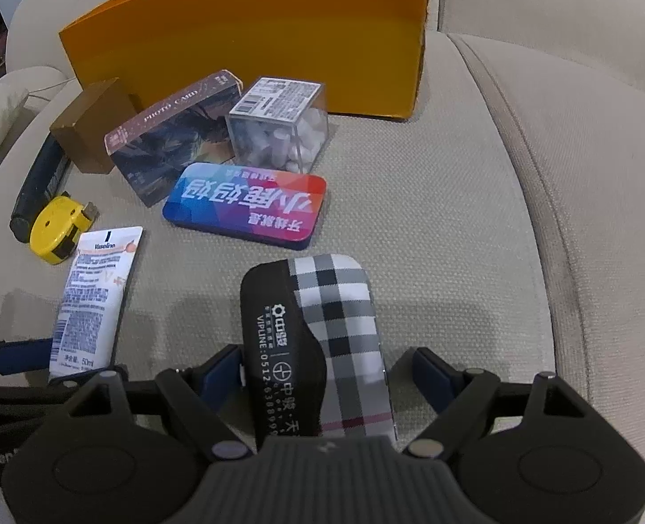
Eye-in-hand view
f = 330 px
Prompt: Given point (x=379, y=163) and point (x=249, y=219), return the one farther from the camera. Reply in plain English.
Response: Farther: point (x=379, y=163)

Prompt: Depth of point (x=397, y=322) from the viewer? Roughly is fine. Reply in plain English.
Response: Looks like 16 centimetres.

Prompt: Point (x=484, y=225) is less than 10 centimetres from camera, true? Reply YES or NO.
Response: NO

